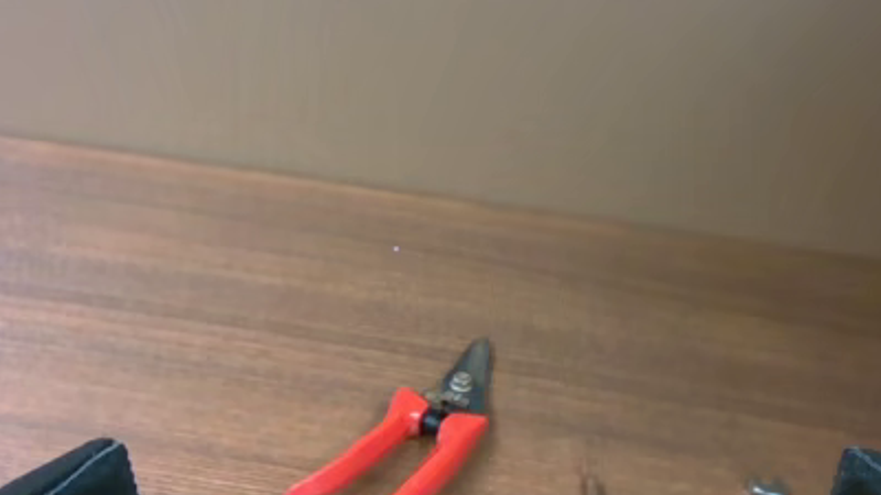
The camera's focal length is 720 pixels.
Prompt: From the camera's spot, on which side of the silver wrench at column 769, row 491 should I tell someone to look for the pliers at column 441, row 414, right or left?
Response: left

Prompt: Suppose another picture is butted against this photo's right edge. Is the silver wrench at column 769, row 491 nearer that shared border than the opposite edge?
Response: yes

